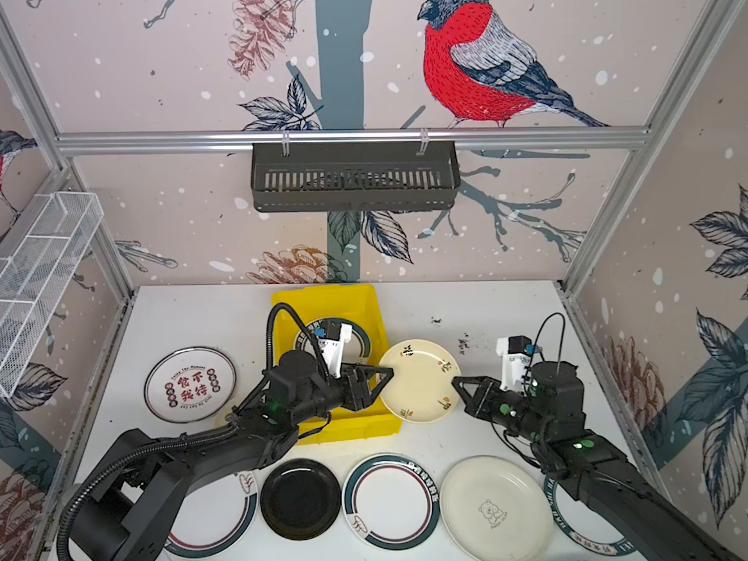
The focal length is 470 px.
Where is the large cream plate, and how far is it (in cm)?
(497, 508), 86.3 cm
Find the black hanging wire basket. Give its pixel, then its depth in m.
(307, 176), 0.976 m
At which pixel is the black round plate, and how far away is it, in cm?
(300, 499), 86.5 cm
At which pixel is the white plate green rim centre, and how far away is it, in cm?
(390, 501), 86.5 cm
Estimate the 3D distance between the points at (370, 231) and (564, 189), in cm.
45.8
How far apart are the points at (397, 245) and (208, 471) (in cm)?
84.1
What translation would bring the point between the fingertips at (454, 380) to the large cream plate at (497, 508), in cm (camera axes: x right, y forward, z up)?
8.7, 3.1, -24.0
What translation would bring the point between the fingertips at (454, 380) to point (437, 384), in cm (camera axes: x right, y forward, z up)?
-2.9, 0.9, -0.8
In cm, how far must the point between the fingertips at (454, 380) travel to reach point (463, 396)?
4.3
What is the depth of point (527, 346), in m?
0.751
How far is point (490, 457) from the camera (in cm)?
91.9
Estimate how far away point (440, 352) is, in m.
0.850
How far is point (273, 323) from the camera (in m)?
0.671
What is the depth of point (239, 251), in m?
1.222
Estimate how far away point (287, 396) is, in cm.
66.4
